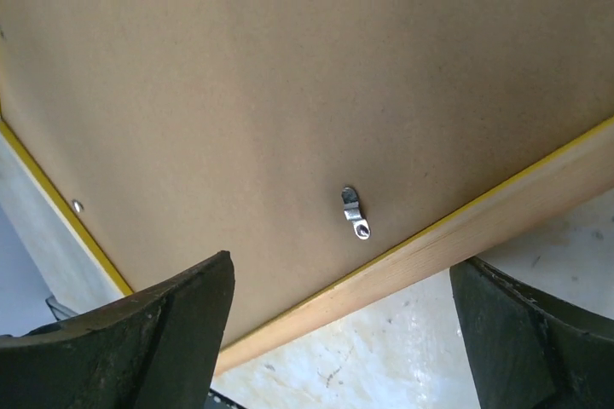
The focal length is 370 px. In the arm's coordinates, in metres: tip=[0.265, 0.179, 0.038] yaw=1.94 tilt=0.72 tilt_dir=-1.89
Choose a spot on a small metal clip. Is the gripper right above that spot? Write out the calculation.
Small metal clip: pixel (350, 199)
Where the gripper would land: (370, 235)
Error right in the image ≈ -0.010 m
Error up in the image ≈ 0.016 m
Image right, in the arm's axes = (cos(yaw), sin(yaw)) = (cos(1.94), sin(1.94)) = (-0.361, 0.933)
Image up, in the arm's axes = (-sin(yaw), cos(yaw)) = (-0.933, -0.361)
Move = error right × image right + error up × image up = -0.010 × (-0.361, 0.933) + 0.016 × (-0.933, -0.361) = (-0.011, -0.015) m
Goal = tip + move = (0.265, 0.179) + (-0.011, -0.015) = (0.254, 0.164) m
Distance to move = √((-0.011)² + (-0.015)²) = 0.019 m
Lined up (within 0.02 m)? 0.019 < 0.02, so yes
